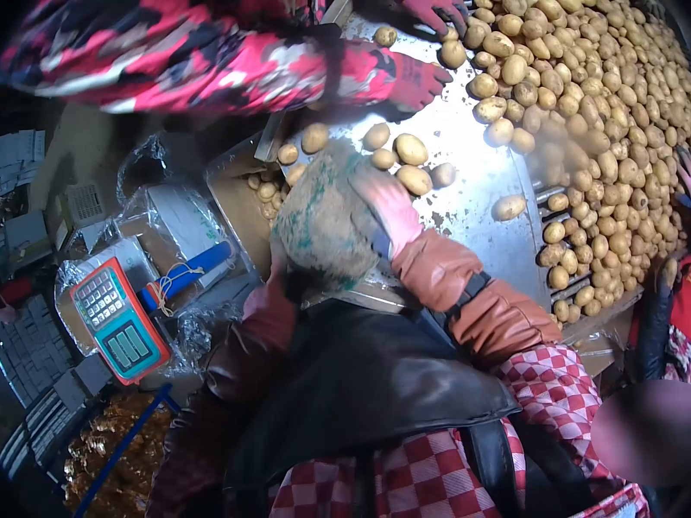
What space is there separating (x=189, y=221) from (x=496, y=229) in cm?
94.0

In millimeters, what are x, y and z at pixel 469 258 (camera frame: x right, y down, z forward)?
(174, -1, 346)

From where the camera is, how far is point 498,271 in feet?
1.604

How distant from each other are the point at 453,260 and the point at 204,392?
0.401 m

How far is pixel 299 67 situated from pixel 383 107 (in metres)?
0.235

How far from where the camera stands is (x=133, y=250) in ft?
2.215

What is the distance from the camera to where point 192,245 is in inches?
31.22

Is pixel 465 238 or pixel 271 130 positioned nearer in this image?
pixel 271 130

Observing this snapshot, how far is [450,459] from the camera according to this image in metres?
0.111

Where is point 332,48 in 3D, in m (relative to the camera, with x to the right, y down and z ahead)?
(-0.018, -0.252, 0.245)

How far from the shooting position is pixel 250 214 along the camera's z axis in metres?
0.719

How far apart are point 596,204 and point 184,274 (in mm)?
1017

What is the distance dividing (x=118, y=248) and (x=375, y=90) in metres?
0.873

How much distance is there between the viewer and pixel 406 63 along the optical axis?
11.63 inches

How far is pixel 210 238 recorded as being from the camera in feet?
3.028

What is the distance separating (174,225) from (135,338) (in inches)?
18.15

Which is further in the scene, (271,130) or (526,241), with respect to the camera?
(526,241)

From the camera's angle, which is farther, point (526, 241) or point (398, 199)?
point (526, 241)

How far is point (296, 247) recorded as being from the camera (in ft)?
1.217

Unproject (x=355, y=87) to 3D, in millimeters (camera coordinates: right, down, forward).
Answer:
(10, -210, 276)

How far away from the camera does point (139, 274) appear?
0.710m
